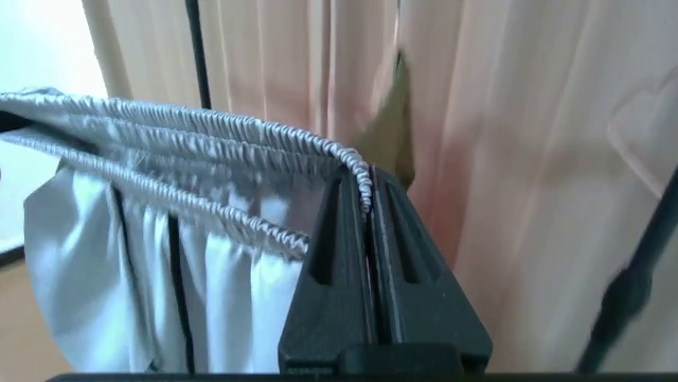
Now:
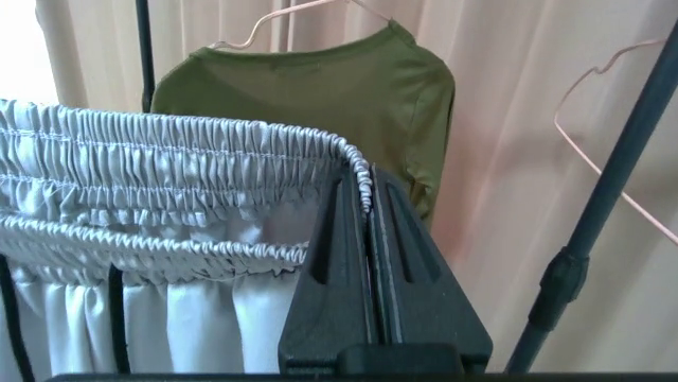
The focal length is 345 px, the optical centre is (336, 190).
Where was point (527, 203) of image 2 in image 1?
[579, 214]
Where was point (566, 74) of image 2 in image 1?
[614, 88]
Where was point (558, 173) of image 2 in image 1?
[612, 185]
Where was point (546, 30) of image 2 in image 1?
[589, 47]
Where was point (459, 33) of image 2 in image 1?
[498, 55]
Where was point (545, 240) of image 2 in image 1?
[601, 250]
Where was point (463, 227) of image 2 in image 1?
[514, 239]
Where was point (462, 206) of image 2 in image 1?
[512, 219]
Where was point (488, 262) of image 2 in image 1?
[542, 272]
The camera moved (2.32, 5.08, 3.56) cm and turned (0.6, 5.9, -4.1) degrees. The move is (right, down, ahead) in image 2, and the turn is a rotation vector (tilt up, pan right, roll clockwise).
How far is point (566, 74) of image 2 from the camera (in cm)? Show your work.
Same point in image 1: (614, 88)
Lens distortion: small
Corrected for the turn = (614, 88) rotated by (-0.6, -5.9, 4.1) degrees = (565, 117)
Parallax in y = 117 − 74 = 43 px
Pixels from centre = 117 − 190 = -73 px
Depth = (focal length × move down − pixels from centre × move ahead) / parallax = (345 × 5.08 − (-73) × 3.56) / 43 = (1752.6 − (-259.88)) / 43 = 2012.48 / 43 = 46.8 cm
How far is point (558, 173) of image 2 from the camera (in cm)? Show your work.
Same point in image 1: (612, 185)
Lens distortion: small
Corrected for the turn = (612, 185) rotated by (-0.6, -5.9, 4.1) degrees = (558, 206)
Parallax in y = 206 − 173 = 33 px
Pixels from centre = 206 − 190 = 16 px
Depth = (focal length × move down − pixels from centre × move ahead) / parallax = (345 × 5.08 − 16 × 3.56) / 33 = (1752.6 − 56.96) / 33 = 1695.64 / 33 = 51.4 cm
